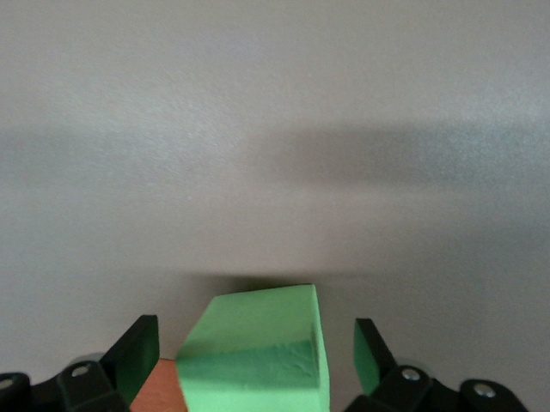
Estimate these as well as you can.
Looking from the camera, on which side of the orange block at pixel (155, 390) would you find the green block at pixel (259, 352), left or right?
right
Is the orange block at pixel (155, 390) closer to the image's left edge than to its right edge?
yes
